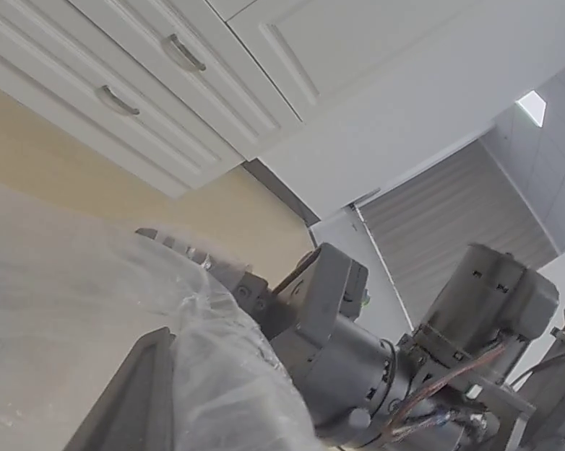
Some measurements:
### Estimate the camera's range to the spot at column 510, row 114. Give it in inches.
207.7 in

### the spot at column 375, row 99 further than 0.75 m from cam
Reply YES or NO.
YES

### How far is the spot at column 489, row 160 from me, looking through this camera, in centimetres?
669.5 cm

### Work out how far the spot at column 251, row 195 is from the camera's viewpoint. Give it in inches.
73.7 in

